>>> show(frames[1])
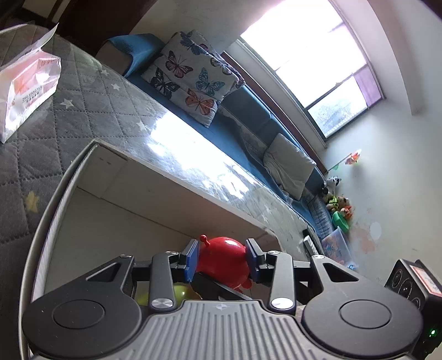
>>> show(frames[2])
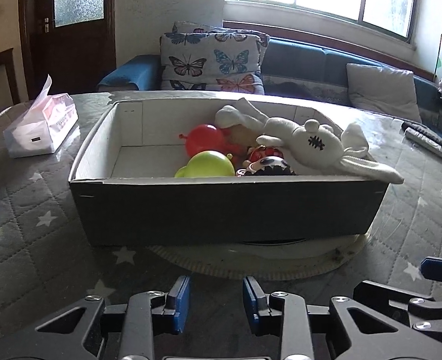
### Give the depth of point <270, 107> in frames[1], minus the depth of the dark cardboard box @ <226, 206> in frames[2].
1.82 m

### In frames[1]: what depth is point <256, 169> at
Approx. 1.72 m

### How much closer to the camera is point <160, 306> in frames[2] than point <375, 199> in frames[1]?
1.77 m

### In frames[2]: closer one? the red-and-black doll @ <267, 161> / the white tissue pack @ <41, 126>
The red-and-black doll

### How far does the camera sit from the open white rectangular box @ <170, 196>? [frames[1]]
Approx. 0.21 m

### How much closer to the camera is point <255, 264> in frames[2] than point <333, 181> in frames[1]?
2.10 m

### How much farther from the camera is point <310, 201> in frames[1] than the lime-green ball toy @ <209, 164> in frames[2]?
2.05 m

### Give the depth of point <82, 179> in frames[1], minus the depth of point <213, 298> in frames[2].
-0.03 m

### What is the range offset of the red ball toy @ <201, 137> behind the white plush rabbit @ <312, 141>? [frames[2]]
Approx. 0.04 m

